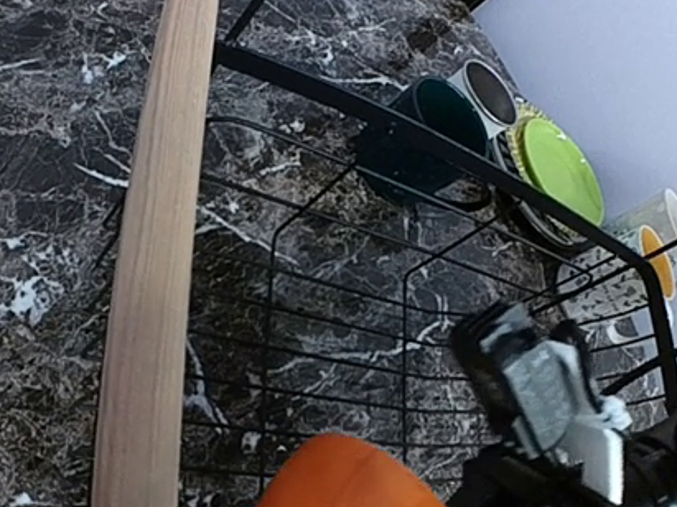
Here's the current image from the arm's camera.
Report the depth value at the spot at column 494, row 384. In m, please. 0.185 m
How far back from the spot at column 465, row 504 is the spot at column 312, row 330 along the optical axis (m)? 0.183 m
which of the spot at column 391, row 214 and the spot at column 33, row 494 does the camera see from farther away the spot at column 391, row 214
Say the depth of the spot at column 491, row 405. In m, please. 0.194 m
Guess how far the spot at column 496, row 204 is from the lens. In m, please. 0.605 m
